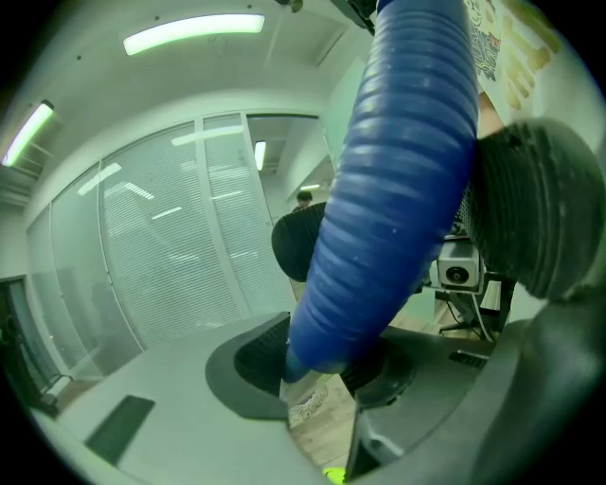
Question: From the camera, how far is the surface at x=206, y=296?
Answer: 106.1 cm

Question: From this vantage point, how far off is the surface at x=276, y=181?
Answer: 488.8 cm

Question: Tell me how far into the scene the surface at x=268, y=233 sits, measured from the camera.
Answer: 127.8 cm

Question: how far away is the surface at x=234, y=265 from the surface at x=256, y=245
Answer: 26.0 cm

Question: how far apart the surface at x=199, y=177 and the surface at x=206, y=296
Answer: 105.1 cm

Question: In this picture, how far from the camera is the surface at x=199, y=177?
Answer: 103.5 cm

